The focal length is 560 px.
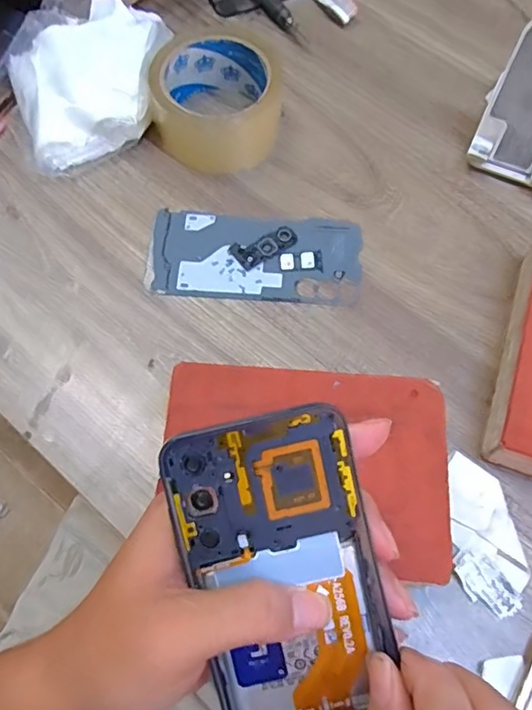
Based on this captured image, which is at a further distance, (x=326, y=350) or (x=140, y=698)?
(x=326, y=350)

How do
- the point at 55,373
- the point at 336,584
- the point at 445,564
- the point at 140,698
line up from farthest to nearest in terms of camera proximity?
the point at 55,373
the point at 445,564
the point at 336,584
the point at 140,698

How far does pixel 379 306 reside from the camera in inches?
15.70

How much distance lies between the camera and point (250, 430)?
0.726 feet

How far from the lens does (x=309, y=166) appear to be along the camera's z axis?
44.2 centimetres

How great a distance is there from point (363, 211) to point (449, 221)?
0.07 metres

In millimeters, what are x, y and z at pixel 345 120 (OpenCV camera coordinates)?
(65, -191, 462)

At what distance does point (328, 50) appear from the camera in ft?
1.61

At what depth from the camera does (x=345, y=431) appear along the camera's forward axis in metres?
0.22

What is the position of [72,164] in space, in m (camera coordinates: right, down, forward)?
(-0.146, -0.144, 0.428)

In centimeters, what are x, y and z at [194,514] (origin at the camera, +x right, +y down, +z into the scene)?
(-2.9, 6.4, 22.4)

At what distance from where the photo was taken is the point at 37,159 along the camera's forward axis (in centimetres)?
42.7

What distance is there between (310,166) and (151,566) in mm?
329

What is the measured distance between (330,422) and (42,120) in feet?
1.11

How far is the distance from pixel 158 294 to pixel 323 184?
15.4cm

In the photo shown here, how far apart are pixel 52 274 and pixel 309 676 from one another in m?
0.31

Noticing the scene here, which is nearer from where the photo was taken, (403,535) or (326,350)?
(403,535)

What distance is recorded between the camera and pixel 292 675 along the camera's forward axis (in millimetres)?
236

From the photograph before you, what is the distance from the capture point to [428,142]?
1.497 feet

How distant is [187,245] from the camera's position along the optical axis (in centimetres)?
41.2

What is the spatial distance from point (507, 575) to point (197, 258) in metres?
0.29

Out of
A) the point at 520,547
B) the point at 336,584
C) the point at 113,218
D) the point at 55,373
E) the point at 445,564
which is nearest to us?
the point at 336,584

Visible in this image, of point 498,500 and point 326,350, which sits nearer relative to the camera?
point 498,500
